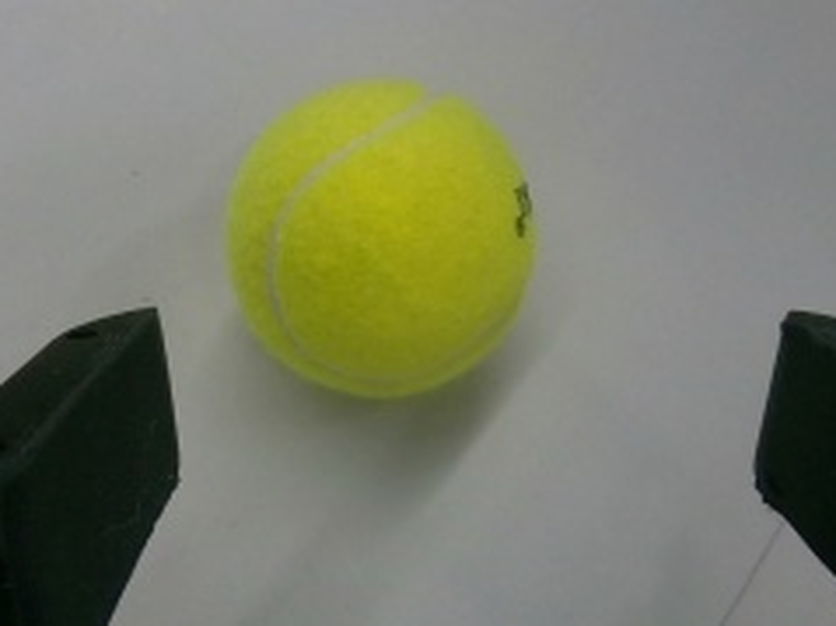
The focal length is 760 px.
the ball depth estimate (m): 0.134
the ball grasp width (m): 0.059
